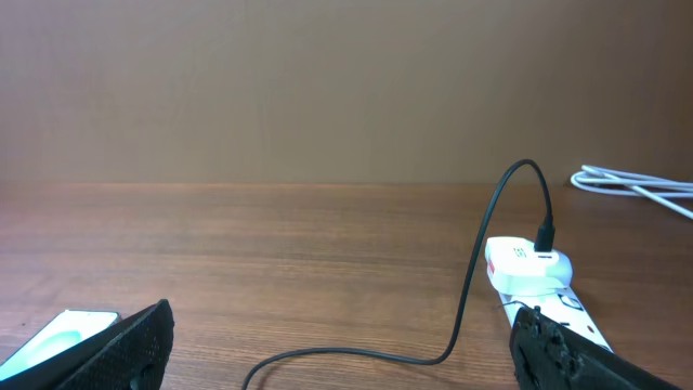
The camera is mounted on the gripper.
Q1. Along the tool's pointing axis, how far past the tip is the phone at (76,325)?
A1. 191 mm

Q2. Determine the left-right offset of the phone at (76,325) from the fingertips.
A2. 271 mm left

